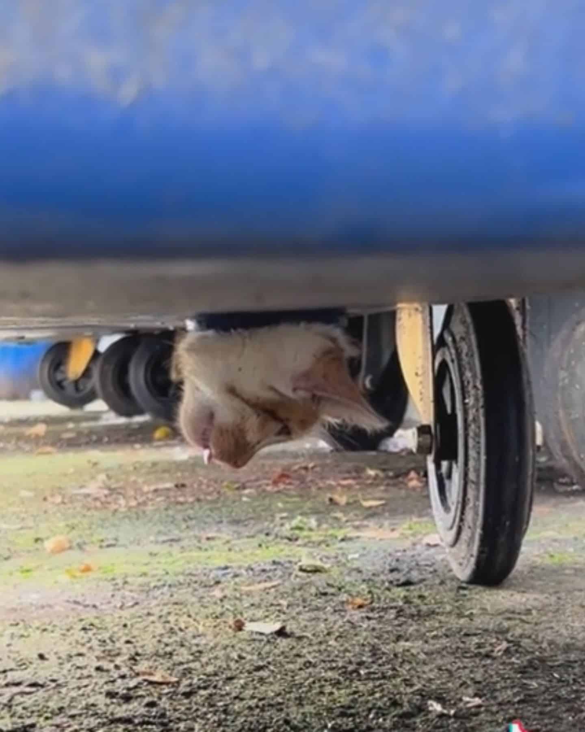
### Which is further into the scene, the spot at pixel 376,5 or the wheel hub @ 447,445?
The wheel hub @ 447,445

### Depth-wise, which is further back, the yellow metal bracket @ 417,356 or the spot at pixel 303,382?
The yellow metal bracket @ 417,356

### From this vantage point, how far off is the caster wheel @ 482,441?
Roughly 1017 millimetres

